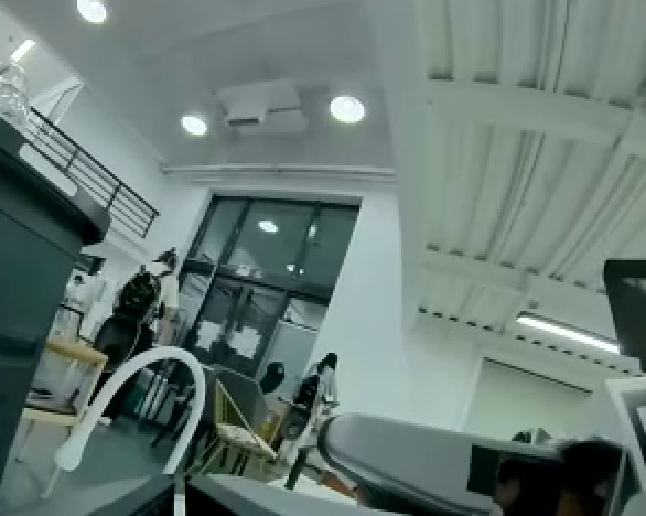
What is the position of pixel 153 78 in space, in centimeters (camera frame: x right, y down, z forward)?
(-260.5, -321.5, 497.5)

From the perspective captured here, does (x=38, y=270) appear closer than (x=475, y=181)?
Yes

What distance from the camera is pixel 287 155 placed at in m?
6.023

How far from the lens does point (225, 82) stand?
194.69 inches

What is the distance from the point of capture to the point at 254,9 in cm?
378.3

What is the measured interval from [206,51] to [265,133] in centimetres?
170.7

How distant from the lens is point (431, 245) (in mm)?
3417

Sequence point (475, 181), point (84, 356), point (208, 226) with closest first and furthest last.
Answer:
point (84, 356) < point (475, 181) < point (208, 226)

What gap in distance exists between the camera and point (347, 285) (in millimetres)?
5239

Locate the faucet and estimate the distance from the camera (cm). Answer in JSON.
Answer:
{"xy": [197, 387], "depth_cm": 43.4}

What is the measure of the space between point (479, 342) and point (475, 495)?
16.691 feet

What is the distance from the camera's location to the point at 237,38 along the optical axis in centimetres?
420.5

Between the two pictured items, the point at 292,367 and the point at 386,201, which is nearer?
the point at 292,367

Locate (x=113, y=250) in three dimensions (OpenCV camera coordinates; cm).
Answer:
(-404.6, -28.0, 571.8)

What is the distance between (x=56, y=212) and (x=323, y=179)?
5.764 m

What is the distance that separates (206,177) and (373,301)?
413.0 cm

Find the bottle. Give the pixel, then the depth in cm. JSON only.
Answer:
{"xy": [14, 91], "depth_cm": 32.8}

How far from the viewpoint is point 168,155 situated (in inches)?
260.88

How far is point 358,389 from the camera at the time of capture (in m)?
4.580
